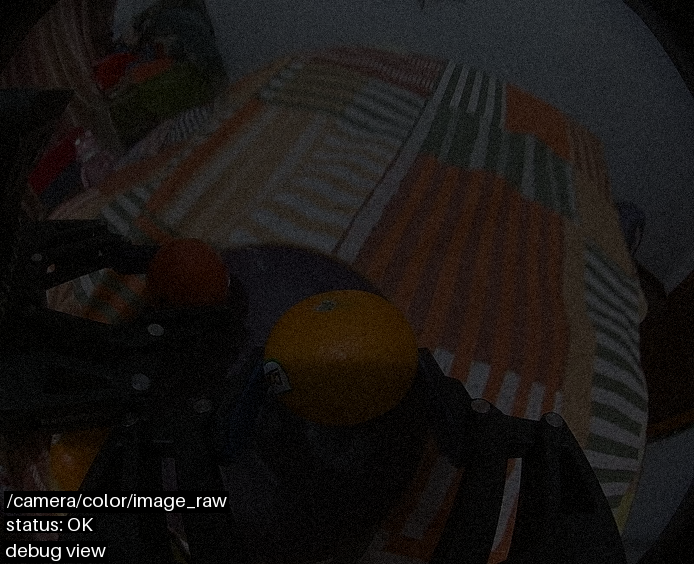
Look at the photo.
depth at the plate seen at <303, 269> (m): 0.166
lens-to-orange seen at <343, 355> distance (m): 0.087
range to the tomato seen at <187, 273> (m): 0.123
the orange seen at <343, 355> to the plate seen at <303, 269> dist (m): 0.089
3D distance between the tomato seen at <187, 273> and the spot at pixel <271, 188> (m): 0.134
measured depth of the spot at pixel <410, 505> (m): 0.100
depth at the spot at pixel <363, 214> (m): 0.203
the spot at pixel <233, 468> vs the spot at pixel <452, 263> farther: spot at pixel <452, 263>
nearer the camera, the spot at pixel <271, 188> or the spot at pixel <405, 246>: spot at pixel <405, 246>
